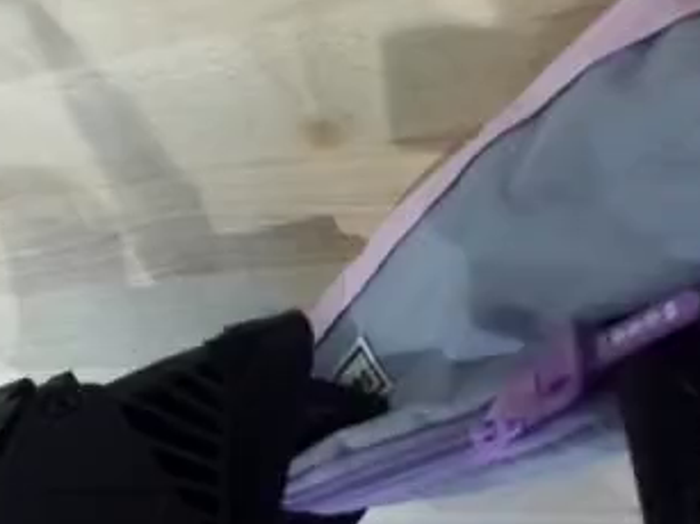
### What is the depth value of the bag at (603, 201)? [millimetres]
about 191 mm

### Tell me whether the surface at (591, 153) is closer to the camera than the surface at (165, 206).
yes

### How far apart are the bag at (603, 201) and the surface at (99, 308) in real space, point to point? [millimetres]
about 263 mm

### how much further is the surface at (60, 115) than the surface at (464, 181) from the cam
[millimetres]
about 96 mm

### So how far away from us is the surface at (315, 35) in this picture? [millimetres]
about 269 mm

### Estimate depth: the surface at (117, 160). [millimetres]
about 333 mm

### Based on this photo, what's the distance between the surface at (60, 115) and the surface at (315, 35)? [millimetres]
about 116 mm

